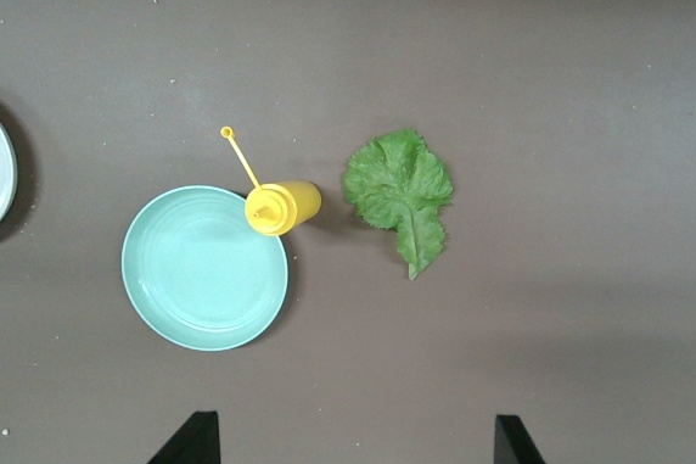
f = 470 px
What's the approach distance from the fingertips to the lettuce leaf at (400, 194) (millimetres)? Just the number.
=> 392
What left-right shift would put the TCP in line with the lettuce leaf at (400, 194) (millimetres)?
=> right 24
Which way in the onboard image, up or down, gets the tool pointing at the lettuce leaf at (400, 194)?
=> up
